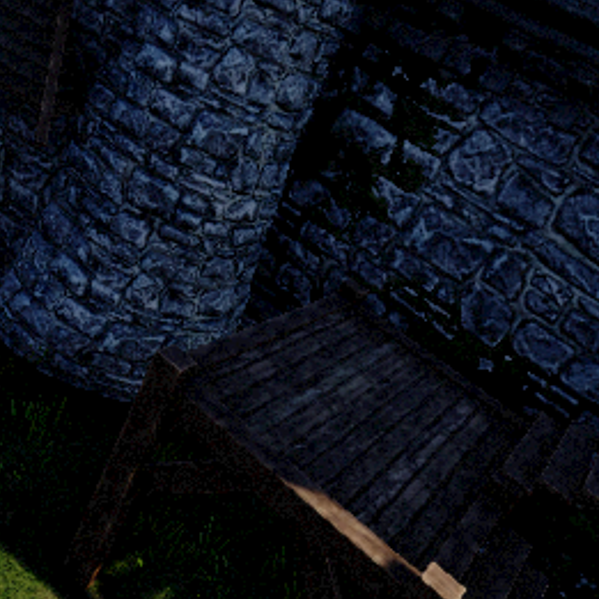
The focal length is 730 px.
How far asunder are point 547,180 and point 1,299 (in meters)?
8.26

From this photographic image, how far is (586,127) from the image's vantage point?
969 centimetres

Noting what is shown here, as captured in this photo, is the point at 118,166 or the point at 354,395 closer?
the point at 354,395

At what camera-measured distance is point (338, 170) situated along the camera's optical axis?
1153 centimetres

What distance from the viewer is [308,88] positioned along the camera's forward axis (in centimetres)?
1023

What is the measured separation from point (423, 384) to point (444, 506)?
214 cm

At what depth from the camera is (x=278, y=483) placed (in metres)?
6.40

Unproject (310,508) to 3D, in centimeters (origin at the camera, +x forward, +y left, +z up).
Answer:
(628, -7, -175)

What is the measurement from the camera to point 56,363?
10660mm

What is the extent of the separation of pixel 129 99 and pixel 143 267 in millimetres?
2294

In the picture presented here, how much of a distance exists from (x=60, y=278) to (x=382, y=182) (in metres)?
5.03

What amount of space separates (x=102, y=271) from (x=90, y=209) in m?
0.90

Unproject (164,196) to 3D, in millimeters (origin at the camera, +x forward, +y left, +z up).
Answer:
(9742, 1852, 1405)

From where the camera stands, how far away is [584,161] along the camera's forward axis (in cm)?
978

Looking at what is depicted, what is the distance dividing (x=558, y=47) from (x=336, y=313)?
436 cm

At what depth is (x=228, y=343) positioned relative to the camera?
7.82 meters

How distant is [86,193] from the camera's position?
1047 centimetres

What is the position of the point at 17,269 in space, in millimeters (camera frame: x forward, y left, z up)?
(11334, 4486, 487)

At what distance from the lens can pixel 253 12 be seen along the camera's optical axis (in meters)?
9.07
